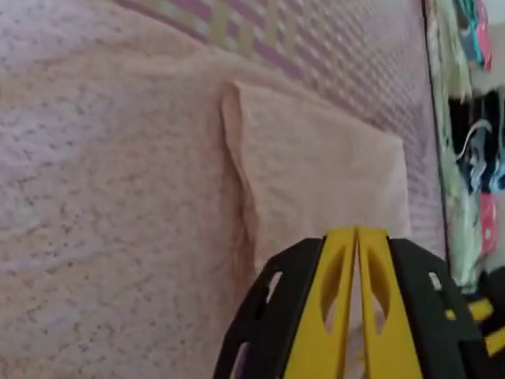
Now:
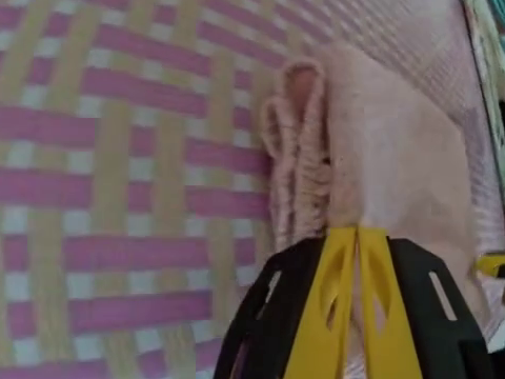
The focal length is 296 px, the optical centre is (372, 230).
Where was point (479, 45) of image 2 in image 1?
[434, 39]
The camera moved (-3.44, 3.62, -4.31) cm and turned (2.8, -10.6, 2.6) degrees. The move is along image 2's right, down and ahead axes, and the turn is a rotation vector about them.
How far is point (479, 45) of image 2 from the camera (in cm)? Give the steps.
Same point in image 1: (434, 39)
Lens distortion: too large to triangulate
Depth by eye ≈ 93.5 cm
